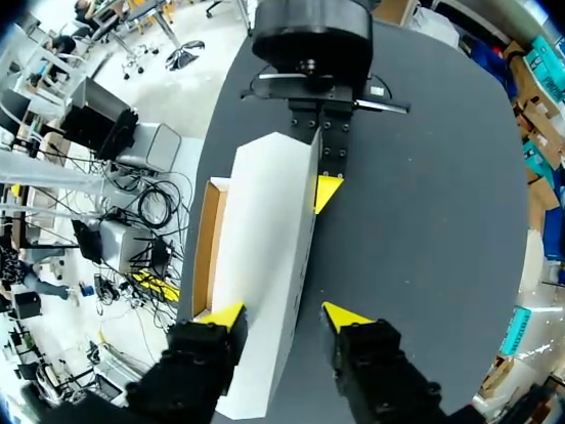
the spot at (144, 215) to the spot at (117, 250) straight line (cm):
28
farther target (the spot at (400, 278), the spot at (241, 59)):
spot at (241, 59)
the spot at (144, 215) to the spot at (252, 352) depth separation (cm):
90
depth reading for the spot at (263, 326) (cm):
13
